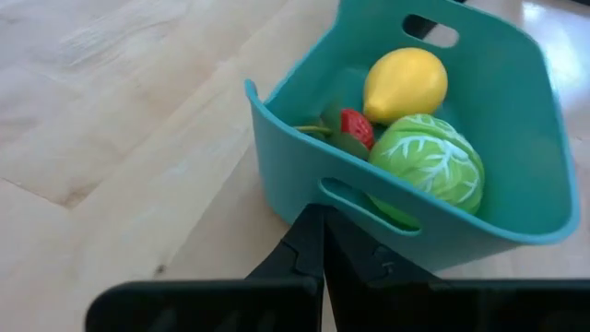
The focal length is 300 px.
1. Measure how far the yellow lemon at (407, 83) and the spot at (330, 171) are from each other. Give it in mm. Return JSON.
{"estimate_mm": 95}
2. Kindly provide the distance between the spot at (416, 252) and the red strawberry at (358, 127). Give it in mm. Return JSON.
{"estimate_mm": 60}
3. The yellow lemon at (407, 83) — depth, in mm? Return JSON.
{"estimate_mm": 155}
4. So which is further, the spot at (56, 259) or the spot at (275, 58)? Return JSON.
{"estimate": "spot at (275, 58)"}
